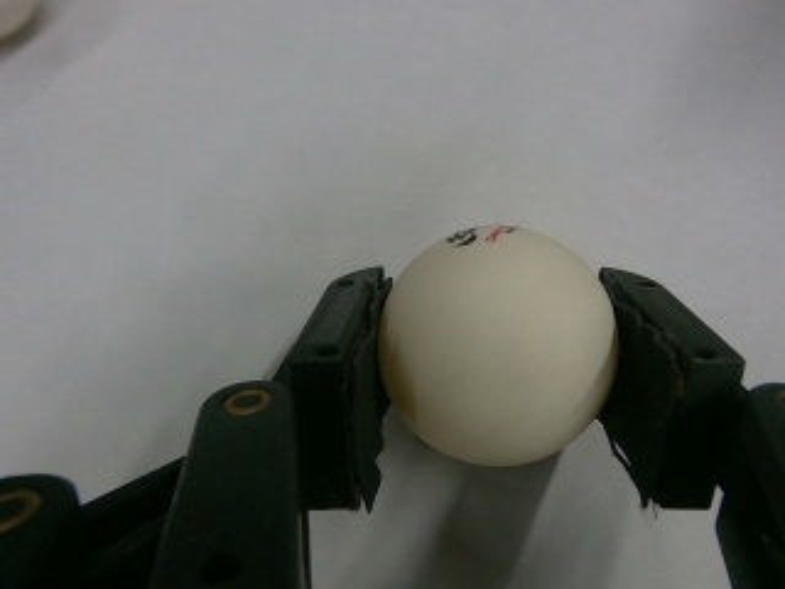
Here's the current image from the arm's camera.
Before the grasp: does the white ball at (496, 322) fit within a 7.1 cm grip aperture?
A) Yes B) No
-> A
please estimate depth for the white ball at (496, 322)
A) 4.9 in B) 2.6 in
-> B
